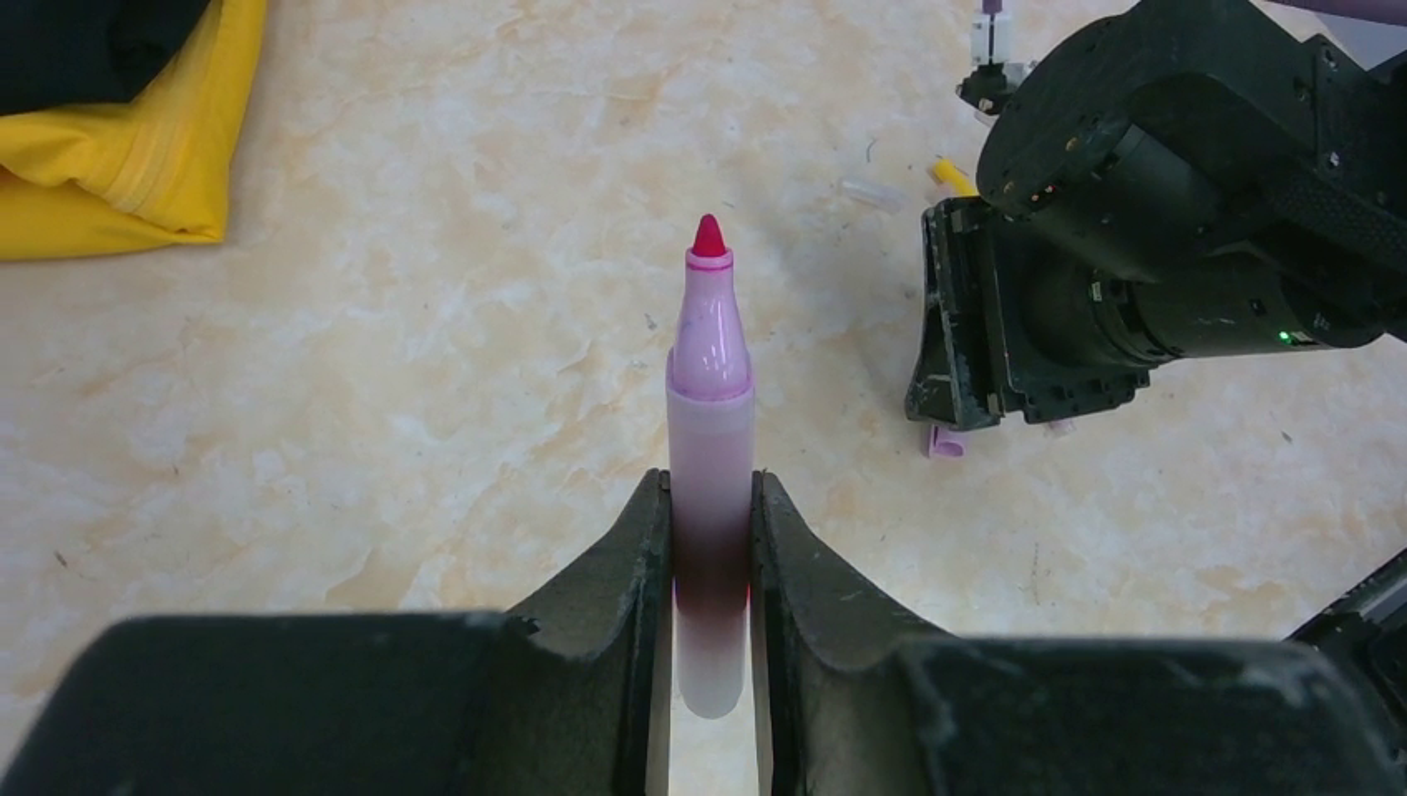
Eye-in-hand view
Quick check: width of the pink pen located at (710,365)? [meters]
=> 0.013 m
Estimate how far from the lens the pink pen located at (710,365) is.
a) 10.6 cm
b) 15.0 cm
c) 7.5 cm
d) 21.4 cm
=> a)
